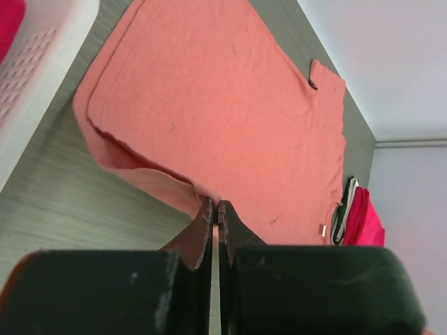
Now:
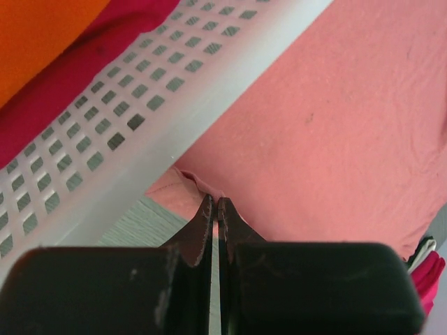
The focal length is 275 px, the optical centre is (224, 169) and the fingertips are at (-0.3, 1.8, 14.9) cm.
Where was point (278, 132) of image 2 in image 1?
[150, 148]
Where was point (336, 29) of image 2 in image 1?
[157, 58]
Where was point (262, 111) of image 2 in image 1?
[127, 137]
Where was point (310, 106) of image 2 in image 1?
[167, 118]
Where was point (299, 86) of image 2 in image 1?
[148, 108]
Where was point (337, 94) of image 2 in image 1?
[187, 101]
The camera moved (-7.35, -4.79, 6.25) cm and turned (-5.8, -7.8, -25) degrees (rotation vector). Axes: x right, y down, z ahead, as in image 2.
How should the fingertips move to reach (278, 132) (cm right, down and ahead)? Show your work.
Match in image 1: (150, 148)
Lens distortion: small
Without the rotation = (150, 148) rotated by (5.8, 7.8, 25) degrees = (208, 100)
Parallax in x = 208 - 278 = -70 px
Pixels from centre = 208 - 224 = -16 px
Depth = (focal length · move right - pixels from centre · move ahead) / parallax = (275 · (-7.35) - (-16) · 6.25) / (-70) = (-2021.25 - (-100)) / (-70) = -1921.25 / (-70) = 27.4 cm
Right of the camera = (x - centre x) · depth / focal length = (278 - 224) · 27.4 / 275 = 5.4 cm
Down from the camera = (y - centre y) · depth / focal length = (132 - 169) · 27.4 / 275 = -3.7 cm
From the fingertips = (right, down, depth) - fingertips = (5.4, -3.7, 27.4) - (-0.3, 1.8, 14.9) = (5.7, -5.5, 12.5) cm
Between the fingers? no
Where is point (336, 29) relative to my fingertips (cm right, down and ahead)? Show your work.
Match in image 1: (157, 58)
Lens distortion: small
Without the rotation = (157, 58) rotated by (5.8, 7.8, 25) degrees = (253, 16)
Parallax in x = 253 - 336 = -83 px
Pixels from centre = 253 - 224 = 29 px
Depth = (focal length · move right - pixels from centre · move ahead) / parallax = (275 · (-7.35) - 29 · 6.25) / (-83) = (-2021.25 - 181.25) / (-83) = -2202.5 / (-83) = 26.5 cm
Right of the camera ≈ 10.9 cm
Down from the camera ≈ -13.6 cm
From the fingertips = (right, down, depth) - fingertips = (10.9, -13.6, 26.5) - (-0.3, 1.8, 14.9) = (11.2, -15.4, 11.6) cm
Between the fingers? no
